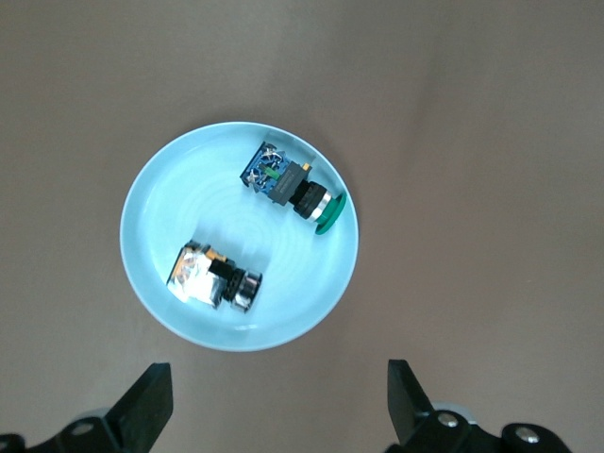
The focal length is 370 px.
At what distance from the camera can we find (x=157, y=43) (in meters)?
0.27

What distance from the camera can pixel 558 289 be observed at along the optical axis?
349mm

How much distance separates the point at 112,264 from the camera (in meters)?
0.30

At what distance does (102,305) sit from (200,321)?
8.2cm

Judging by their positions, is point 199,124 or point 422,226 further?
point 422,226

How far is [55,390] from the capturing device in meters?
0.31

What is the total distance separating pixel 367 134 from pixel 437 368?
0.23 m

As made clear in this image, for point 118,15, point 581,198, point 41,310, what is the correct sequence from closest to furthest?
point 118,15
point 41,310
point 581,198

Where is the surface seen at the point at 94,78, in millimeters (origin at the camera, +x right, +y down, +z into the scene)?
(-156, -112, 268)

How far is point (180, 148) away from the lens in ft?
0.90

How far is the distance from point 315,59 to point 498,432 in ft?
1.32

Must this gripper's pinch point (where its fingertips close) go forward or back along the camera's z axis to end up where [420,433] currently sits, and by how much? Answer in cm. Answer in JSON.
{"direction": "back", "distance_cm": 6.5}

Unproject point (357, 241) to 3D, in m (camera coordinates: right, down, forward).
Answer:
(0.042, 0.009, 0.296)

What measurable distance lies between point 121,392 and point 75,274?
112mm

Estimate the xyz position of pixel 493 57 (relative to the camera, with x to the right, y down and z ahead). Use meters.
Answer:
(0.155, -0.143, 0.299)

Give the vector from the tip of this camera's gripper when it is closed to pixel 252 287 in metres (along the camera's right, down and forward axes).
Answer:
(-0.030, -0.018, 0.120)

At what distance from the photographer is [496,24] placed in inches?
11.57

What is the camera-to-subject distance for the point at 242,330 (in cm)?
31.5

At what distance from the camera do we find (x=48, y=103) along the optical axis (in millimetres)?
268

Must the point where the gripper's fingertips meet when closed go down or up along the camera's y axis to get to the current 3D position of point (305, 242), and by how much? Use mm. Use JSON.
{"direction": "up", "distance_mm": 52}

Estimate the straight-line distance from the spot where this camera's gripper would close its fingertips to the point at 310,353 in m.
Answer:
0.17

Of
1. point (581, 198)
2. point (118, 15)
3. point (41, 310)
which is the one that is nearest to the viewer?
point (118, 15)

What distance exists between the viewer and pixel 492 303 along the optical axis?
343 millimetres

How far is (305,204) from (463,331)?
203mm

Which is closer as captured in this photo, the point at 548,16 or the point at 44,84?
the point at 44,84

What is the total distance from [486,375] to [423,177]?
20.9 cm

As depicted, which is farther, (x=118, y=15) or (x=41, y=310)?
(x=41, y=310)
